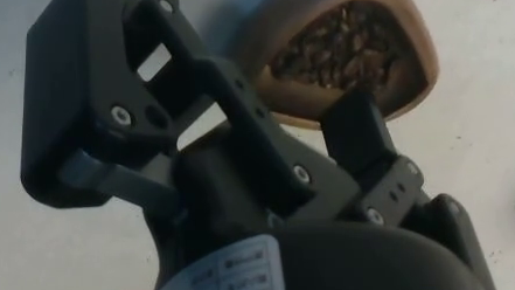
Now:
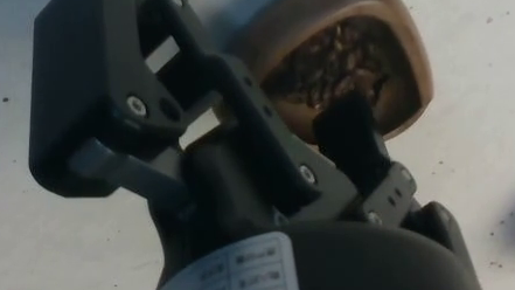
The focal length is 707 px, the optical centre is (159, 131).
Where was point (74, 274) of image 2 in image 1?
[107, 249]
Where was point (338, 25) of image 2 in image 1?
[342, 8]
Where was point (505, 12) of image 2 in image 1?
out of view
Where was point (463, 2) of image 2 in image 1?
out of view
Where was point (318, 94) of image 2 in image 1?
[328, 74]
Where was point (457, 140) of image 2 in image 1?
[473, 116]
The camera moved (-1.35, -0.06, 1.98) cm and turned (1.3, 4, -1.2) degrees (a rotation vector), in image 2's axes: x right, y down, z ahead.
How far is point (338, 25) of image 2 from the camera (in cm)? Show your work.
Same point in image 1: (342, 8)
Lens distortion: small
Corrected for the turn = (342, 8) rotated by (-1.3, -4, 1.2) degrees = (292, 30)
Shift in x = 292 − 338 = -46 px
Pixels from centre = 292 − 159 = 133 px
Depth = (focal length × move right − pixels from centre × move ahead) ÷ shift = (707 × (-1.35) − 133 × 1.98) ÷ (-46) = (-954.45 − 263.34) ÷ (-46) = -1217.79 ÷ (-46) = 26.5 cm
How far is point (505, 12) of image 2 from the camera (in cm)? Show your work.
Same point in image 1: out of view, so can't triangulate
Estimated depth ≈ 29.0 cm
